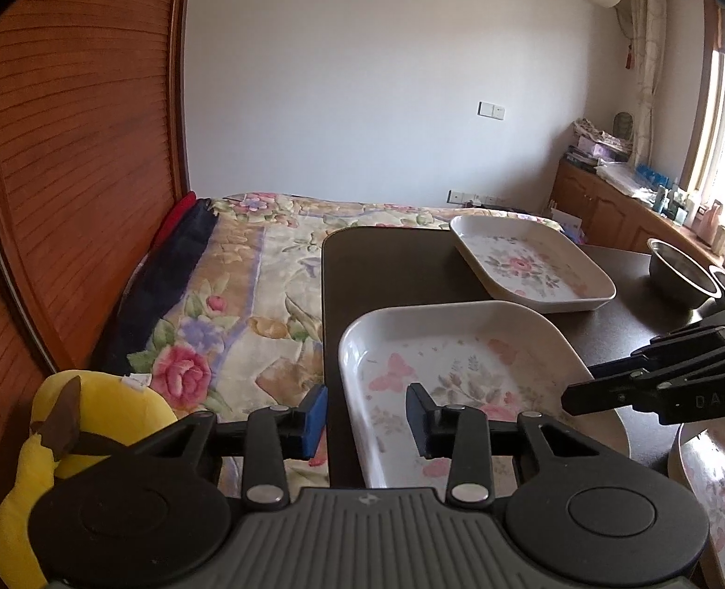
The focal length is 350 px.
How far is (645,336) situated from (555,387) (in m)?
0.151

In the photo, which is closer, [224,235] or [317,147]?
[224,235]

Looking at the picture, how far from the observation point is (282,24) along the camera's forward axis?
4.559ft

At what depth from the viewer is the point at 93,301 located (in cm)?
52.6

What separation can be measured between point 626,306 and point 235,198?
3.862 feet

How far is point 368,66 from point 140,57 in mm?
1343

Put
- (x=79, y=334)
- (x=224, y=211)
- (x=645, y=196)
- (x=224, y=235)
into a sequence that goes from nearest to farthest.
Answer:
(x=79, y=334) < (x=224, y=235) < (x=224, y=211) < (x=645, y=196)

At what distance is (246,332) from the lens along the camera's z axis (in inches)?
25.37

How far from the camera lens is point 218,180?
187.3cm

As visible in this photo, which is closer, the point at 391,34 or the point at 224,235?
the point at 224,235

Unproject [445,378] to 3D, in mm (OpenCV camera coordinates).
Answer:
(48, 49, 193)

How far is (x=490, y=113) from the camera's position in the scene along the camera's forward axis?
1.755m

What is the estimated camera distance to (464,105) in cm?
172.8

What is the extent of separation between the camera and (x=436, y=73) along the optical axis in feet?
5.292

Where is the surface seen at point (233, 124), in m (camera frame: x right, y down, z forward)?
(-0.726, -0.963, 1.692)

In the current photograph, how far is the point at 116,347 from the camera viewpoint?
1.635ft

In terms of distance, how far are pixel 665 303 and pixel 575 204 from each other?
6.228ft

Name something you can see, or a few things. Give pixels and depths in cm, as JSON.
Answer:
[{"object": "dark table", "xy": [390, 268], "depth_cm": 28.7}]
